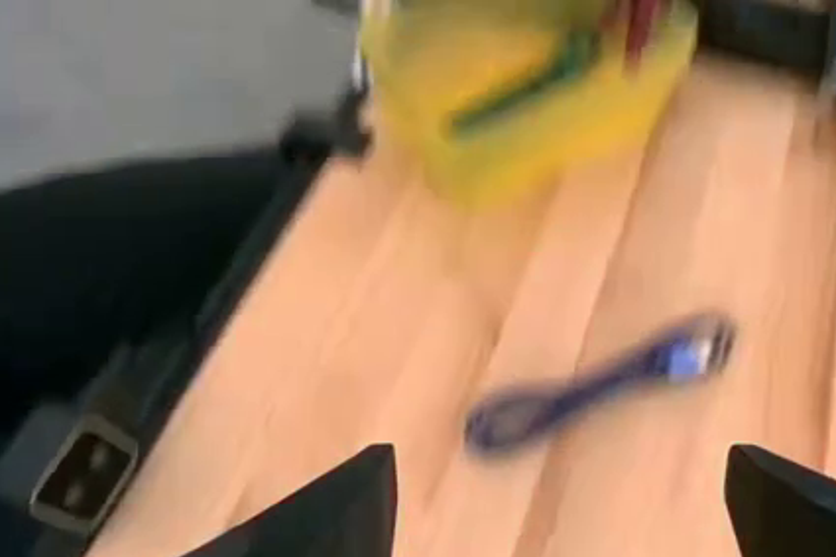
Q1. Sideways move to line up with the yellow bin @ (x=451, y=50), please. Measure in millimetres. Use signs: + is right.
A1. -53

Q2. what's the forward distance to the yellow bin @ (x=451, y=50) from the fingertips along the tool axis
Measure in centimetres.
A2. 38.8

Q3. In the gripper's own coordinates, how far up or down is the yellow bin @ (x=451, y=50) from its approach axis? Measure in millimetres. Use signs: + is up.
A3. 102

